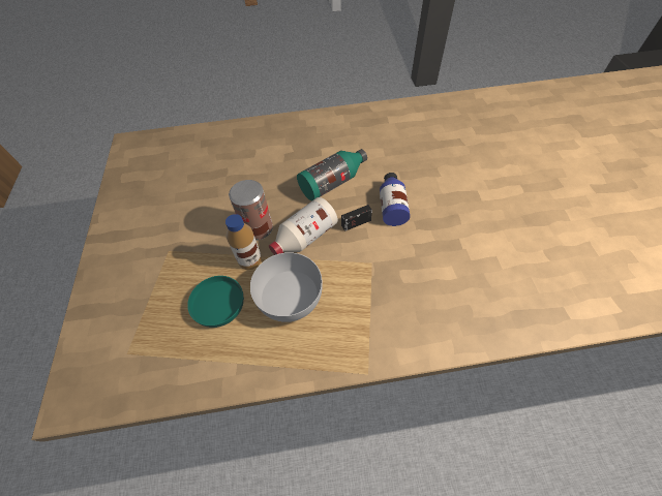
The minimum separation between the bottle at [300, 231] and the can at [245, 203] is 1.1 inches.
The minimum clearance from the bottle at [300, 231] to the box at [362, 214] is 0.4 inches.
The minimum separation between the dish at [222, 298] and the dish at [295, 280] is 0.9 inches.
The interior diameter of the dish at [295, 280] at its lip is 5.1 inches.
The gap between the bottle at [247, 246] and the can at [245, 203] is 0.9 inches.
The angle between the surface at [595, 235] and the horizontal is 0 degrees.
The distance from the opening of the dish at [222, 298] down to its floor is 0.6 inches.
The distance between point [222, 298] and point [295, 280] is 5.6 inches.
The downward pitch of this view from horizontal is 56 degrees.
